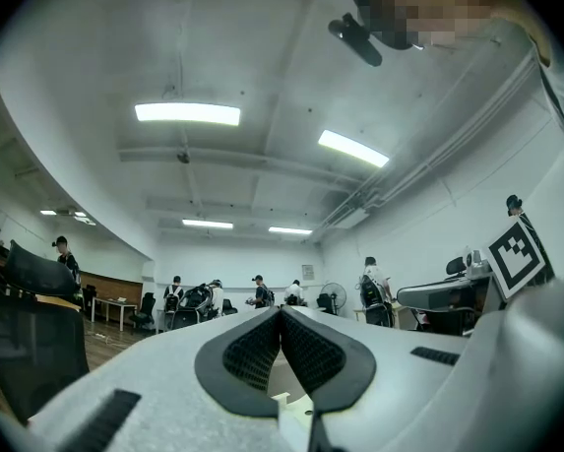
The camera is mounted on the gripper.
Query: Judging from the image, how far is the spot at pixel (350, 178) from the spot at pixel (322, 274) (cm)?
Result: 354
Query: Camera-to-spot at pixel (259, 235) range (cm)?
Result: 477
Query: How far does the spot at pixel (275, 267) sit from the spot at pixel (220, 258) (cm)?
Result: 179
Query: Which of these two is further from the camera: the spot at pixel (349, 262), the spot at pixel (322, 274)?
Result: spot at pixel (322, 274)
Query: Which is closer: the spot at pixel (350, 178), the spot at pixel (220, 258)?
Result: spot at pixel (350, 178)
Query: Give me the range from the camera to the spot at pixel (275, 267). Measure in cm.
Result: 484
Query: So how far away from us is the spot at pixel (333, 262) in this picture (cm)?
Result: 486
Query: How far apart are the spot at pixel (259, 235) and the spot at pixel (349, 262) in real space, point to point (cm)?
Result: 292
